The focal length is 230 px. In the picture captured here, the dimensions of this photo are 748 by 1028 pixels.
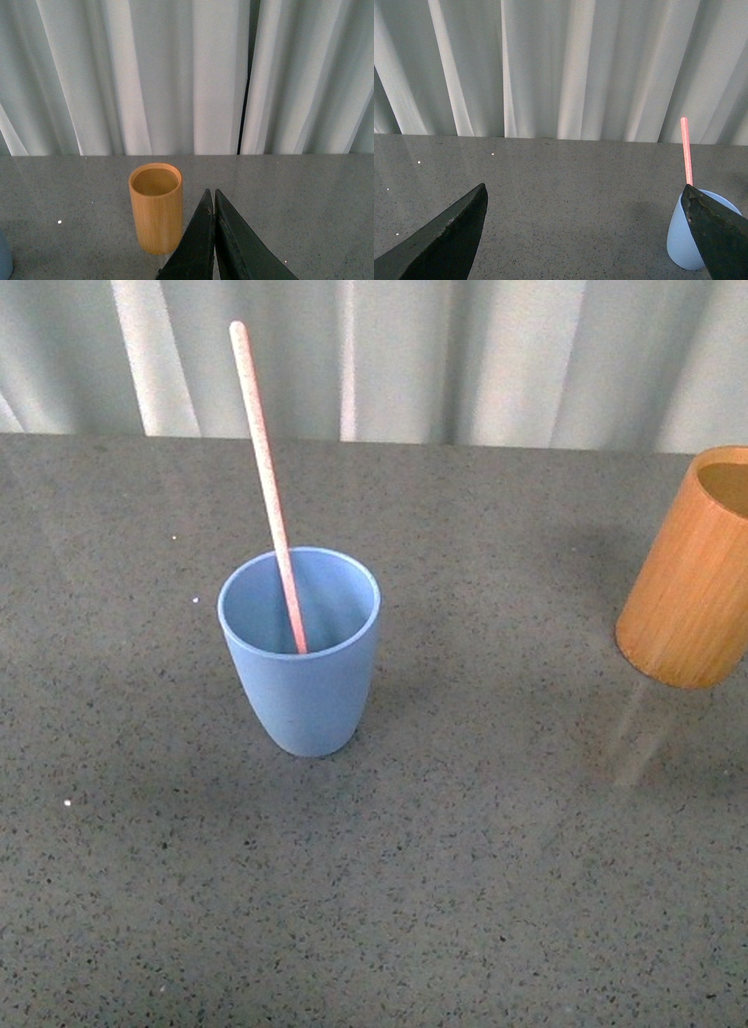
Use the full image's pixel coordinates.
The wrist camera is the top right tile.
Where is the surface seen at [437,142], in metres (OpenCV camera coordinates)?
(-0.331, -0.004, 0.625)

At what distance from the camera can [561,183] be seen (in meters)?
0.50

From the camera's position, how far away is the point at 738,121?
2.110 ft

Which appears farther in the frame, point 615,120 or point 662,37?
point 615,120

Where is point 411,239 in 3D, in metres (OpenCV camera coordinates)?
(-0.043, 0.028, 0.066)

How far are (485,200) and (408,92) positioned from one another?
605 millimetres

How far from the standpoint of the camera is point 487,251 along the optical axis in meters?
0.36

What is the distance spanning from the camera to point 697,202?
89mm

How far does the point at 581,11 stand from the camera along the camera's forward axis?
0.47m

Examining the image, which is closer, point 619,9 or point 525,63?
point 619,9

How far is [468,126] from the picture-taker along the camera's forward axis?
24.65 inches

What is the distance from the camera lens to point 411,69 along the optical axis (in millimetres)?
553

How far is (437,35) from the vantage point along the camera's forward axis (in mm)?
486

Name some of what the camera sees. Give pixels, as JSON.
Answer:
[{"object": "chopstick", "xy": [687, 151]}, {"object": "blue cup", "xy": [684, 241]}]

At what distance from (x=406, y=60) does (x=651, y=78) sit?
57.3 cm

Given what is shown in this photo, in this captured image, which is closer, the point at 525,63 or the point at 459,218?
the point at 459,218

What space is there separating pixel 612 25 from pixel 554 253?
1.499 feet

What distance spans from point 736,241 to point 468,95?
592mm
